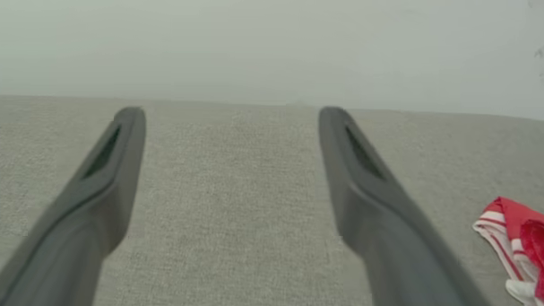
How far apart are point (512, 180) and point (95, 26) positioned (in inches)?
23.31

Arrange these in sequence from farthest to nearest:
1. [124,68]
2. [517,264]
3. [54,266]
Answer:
[124,68] > [517,264] > [54,266]

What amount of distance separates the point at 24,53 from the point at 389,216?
0.768 metres

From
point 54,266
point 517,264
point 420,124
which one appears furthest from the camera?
point 420,124

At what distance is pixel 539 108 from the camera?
0.694 metres

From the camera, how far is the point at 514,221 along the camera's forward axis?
339 millimetres

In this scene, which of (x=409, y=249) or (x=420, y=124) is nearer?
(x=409, y=249)

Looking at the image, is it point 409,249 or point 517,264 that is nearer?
point 409,249

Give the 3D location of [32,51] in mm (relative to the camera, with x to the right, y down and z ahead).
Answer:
(-402, -169, 687)

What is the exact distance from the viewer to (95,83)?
71.2cm

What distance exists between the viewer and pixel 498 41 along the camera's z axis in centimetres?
64.2

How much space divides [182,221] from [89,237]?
0.278m

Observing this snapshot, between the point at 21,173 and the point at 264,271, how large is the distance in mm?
243

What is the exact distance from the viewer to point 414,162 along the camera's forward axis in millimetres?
428

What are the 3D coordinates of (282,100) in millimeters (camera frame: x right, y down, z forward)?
(17, -85, 712)

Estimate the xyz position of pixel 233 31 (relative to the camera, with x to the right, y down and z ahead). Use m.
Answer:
(-0.058, -0.185, 0.650)

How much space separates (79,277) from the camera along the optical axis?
0.068 meters

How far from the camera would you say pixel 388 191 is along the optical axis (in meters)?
0.089

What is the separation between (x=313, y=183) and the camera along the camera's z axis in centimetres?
39.2

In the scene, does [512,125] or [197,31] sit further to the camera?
[197,31]

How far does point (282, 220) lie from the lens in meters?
0.353

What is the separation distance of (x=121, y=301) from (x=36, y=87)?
573 mm

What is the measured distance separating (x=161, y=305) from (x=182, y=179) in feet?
0.416
